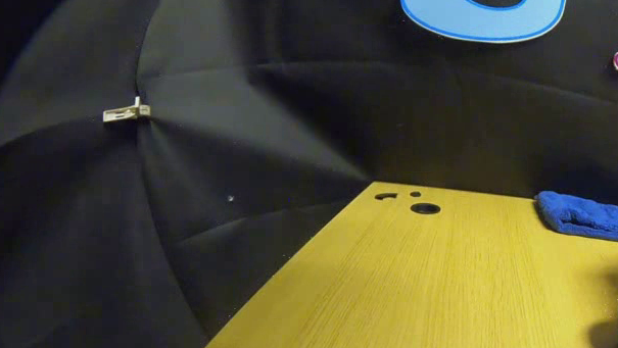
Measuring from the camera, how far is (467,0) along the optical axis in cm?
46.0

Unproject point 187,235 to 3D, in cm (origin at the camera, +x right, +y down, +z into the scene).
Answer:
(-27.5, 12.7, 67.9)

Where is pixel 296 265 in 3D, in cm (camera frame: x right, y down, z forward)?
(-2.2, 13.7, 44.0)

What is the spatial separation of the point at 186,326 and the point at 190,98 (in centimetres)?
52.5

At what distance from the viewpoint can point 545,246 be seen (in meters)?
0.404

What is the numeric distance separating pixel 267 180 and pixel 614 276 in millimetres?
697

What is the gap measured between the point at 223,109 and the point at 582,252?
750 mm

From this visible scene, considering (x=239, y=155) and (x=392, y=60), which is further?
(x=239, y=155)

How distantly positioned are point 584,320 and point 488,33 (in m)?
0.531

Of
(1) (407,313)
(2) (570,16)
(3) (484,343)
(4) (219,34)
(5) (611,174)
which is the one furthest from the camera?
(4) (219,34)

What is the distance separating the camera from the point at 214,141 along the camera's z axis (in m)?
0.696

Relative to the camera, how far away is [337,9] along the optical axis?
0.575 meters

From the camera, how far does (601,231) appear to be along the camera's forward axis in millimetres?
400

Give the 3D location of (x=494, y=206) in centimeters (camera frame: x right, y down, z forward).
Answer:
(37.0, 6.8, 58.6)

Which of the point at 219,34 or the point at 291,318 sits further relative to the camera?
the point at 219,34

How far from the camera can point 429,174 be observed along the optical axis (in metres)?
0.681

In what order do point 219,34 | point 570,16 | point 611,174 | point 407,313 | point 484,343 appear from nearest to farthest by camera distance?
point 484,343, point 407,313, point 570,16, point 611,174, point 219,34

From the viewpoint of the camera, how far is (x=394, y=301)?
33.2 centimetres

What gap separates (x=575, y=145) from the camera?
0.487 metres

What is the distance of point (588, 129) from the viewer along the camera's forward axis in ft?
1.507

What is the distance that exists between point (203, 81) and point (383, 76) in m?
0.379

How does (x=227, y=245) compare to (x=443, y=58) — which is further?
(x=227, y=245)

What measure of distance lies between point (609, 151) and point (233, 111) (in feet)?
2.567
